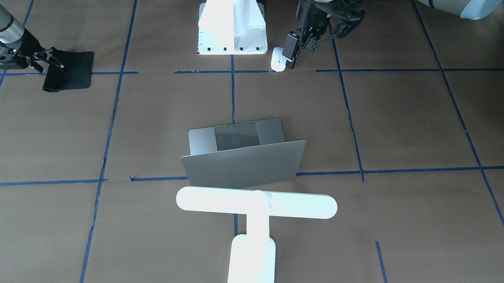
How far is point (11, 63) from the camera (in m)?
0.756
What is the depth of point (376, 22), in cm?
113.0
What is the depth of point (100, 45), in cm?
101.9
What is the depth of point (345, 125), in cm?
92.5
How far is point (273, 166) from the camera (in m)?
0.736
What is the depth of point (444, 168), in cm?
87.8
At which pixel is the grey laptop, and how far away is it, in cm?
(252, 154), 66.5 cm
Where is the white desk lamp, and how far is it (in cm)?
(252, 256), 42.2 cm
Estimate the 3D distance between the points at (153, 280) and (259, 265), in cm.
43.6
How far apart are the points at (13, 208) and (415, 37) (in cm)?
152.2
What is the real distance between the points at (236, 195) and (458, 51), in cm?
114.5
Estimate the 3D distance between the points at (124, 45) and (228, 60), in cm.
39.4
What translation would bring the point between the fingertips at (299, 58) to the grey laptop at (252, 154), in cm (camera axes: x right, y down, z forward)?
-12.1, 24.5, -3.3
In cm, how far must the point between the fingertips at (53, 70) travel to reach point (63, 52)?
10.5
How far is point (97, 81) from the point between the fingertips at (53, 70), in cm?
14.4
